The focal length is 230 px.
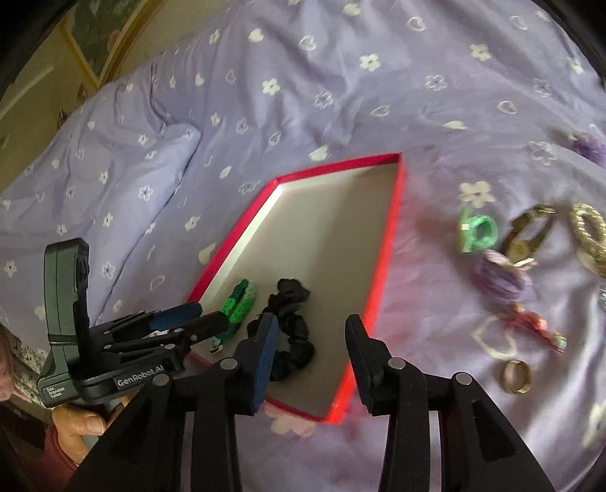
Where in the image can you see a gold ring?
[515, 377]

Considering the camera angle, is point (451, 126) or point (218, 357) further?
point (451, 126)

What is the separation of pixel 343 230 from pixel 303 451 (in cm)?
20.9

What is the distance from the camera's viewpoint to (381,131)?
32.2 cm

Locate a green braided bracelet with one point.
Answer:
(239, 303)

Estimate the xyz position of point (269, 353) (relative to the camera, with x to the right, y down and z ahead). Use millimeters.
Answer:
(-17, 41, 96)

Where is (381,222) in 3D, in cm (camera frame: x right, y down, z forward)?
(7.6, -3.8, 22.8)

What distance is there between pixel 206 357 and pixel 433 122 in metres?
0.434

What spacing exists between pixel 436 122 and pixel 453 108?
0.065 meters

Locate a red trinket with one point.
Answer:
(534, 326)

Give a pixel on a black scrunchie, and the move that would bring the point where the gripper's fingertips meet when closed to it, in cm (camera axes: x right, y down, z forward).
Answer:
(295, 329), offset (-1.0, 1.8, 4.6)

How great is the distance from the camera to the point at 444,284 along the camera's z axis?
0.159 m

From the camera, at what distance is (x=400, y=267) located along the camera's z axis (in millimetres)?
186

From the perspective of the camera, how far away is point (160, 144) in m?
0.592

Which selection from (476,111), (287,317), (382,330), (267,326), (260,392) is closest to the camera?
(260,392)

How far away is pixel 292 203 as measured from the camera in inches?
13.07

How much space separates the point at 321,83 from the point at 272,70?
13.0 centimetres

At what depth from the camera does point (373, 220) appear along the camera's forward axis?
0.235 metres

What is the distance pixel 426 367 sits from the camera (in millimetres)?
126

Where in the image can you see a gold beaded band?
(591, 235)

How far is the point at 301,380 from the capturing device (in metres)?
0.159

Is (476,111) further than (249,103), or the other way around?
(249,103)

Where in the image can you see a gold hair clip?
(527, 231)
